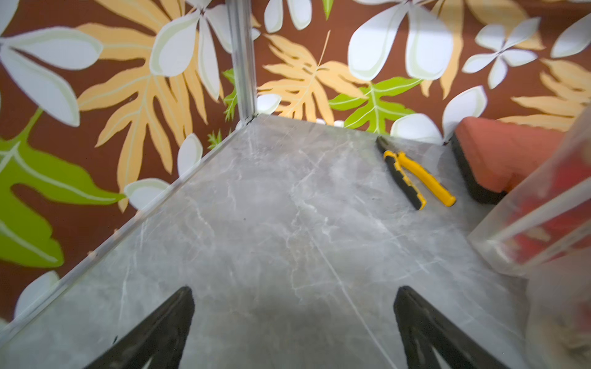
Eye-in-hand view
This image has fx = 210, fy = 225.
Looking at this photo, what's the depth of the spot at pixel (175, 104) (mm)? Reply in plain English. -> It's 345 mm away.
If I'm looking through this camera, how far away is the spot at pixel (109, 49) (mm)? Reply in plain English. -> Estimated at 239 mm.
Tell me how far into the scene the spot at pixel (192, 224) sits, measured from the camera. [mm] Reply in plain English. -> Its depth is about 262 mm.
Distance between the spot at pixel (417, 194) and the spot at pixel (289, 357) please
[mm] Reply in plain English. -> I'd say 245 mm.
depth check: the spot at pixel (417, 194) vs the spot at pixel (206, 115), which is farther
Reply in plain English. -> The more distant is the spot at pixel (206, 115).
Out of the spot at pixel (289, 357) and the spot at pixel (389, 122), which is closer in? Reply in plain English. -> That's the spot at pixel (289, 357).
